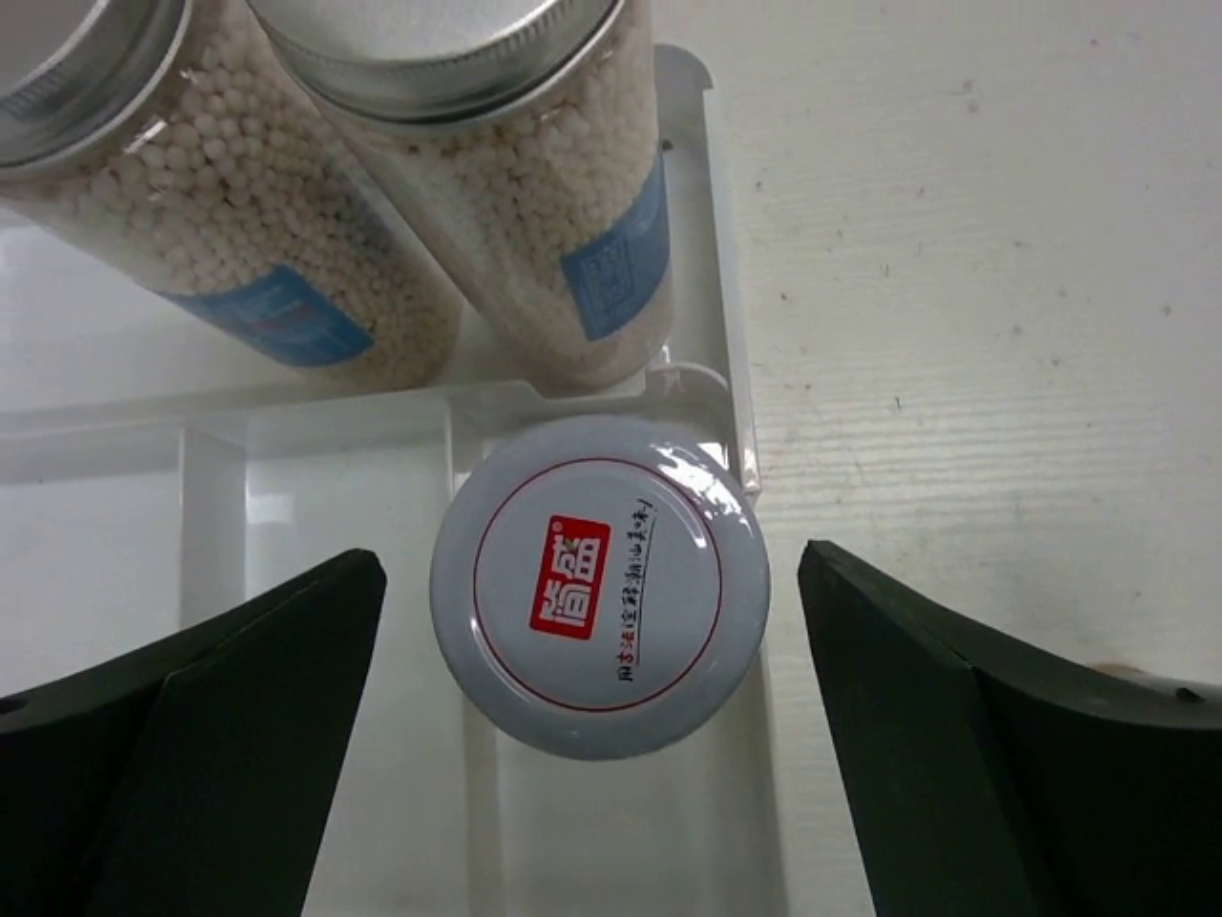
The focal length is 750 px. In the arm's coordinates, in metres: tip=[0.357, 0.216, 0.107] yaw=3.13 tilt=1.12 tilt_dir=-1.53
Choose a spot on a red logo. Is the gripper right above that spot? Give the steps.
Red logo: pixel (569, 577)
Spot straight below the gripper: (589, 562)
Offset right in the picture ≈ -0.001 m
Offset up in the picture ≈ -0.005 m
Picture right, in the arm's axes = (cos(yaw), sin(yaw)) = (cos(3.13), sin(3.13)) = (-1.000, 0.012)
Picture up, in the arm's axes = (-sin(yaw), cos(yaw)) = (-0.012, -1.000)
Move = offset right × picture right + offset up × picture up = -0.001 × (-1.000, 0.012) + (-0.005) × (-0.012, -1.000) = (0.001, 0.005) m
Goal = tip + move = (0.357, 0.216) + (0.001, 0.005) = (0.358, 0.221) m
Length of the move = √(0.001² + 0.005²) = 0.005 m
Lined up (within 0.02 m)? 0.005 < 0.02, so yes
